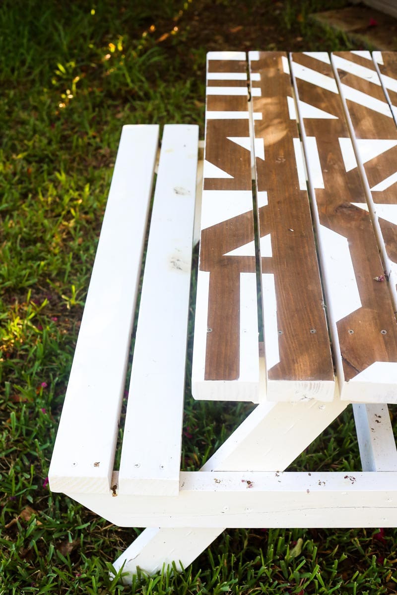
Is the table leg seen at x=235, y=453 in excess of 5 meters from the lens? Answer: no
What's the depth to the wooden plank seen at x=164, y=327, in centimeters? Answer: 236.2 centimeters
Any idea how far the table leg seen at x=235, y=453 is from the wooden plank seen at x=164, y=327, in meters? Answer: 0.386 meters
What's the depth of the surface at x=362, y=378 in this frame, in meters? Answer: 1.942 meters
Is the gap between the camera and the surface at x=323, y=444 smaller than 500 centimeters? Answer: yes
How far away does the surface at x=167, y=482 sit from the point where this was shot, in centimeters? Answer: 207.2 centimeters
